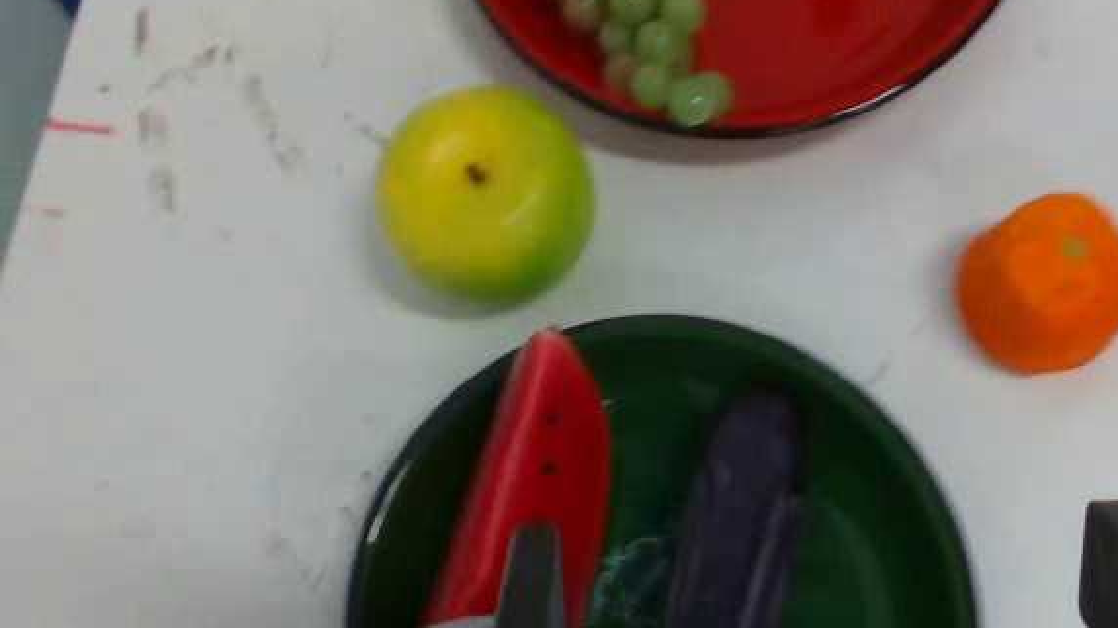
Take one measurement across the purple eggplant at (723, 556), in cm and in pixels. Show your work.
Real size ≈ 4.1 cm
Endpoints: (678, 545), (789, 573)
Apparent size = √((789 − 678)² + (573 − 545)²) = 114 px
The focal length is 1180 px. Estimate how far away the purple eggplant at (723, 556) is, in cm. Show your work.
Distance = focal length × real size / apparent size = 1180 × 4.1 / 114 = 42.4 cm
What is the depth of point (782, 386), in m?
0.427
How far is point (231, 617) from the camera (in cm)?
45.8
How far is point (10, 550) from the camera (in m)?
0.472
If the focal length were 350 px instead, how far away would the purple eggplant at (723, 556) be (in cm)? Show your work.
Distance = focal length × real size / apparent size = 350 × 4.1 / 114 = 12.6 cm
